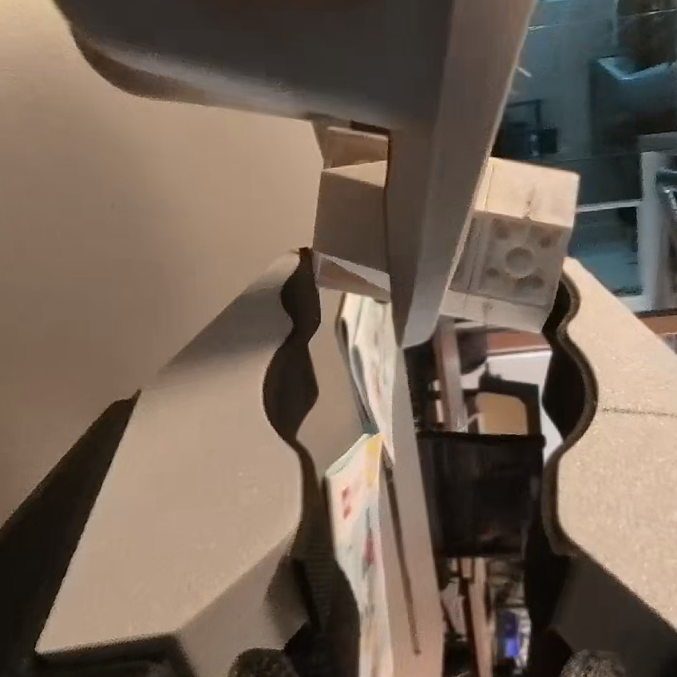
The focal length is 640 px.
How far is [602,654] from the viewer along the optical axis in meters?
0.064

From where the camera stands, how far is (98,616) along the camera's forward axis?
0.231 feet

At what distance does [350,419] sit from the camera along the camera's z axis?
41.1 cm

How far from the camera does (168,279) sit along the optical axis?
207 millimetres

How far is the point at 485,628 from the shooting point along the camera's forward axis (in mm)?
3017

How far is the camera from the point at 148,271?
0.197 m

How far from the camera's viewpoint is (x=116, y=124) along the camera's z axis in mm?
187
